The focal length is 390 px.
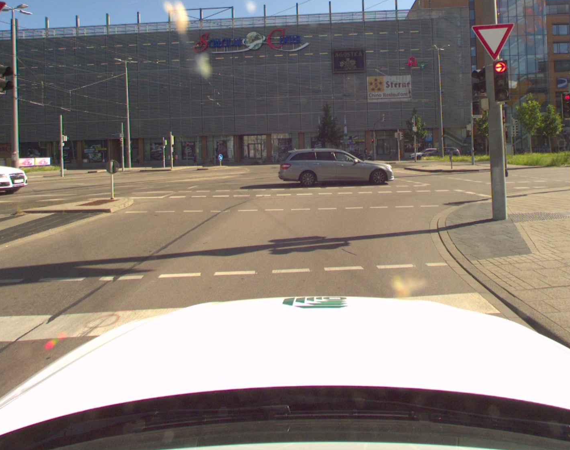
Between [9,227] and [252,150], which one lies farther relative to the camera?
[252,150]

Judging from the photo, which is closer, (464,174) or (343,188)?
(343,188)

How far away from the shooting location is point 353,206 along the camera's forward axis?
10.5 metres

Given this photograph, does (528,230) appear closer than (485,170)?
Yes

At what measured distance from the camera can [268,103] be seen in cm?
6109

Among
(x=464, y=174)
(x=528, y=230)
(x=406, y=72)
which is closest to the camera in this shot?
(x=528, y=230)

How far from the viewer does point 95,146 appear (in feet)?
217

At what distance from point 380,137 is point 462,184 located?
4986cm

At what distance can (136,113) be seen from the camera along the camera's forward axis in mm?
63768

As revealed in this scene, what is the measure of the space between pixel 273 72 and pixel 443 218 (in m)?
57.0

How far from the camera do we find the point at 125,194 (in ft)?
46.9

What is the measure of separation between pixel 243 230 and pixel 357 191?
675 cm

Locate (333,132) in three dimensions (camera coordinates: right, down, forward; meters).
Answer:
(6.59, -12.46, 52.04)

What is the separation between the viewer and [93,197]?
13907 mm

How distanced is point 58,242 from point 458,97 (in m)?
64.5

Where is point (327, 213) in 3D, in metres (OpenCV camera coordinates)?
(1.02, -0.29, 9.38)

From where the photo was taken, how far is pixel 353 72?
58.4 metres

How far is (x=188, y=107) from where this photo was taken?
62.8 meters

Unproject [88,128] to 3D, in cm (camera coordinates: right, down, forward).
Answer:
(-3247, -1593, 6518)

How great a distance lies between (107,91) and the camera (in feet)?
209

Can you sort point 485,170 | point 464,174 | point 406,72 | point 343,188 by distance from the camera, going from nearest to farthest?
point 343,188
point 464,174
point 485,170
point 406,72

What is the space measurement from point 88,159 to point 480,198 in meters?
68.1

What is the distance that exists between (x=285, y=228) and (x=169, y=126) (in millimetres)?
60809
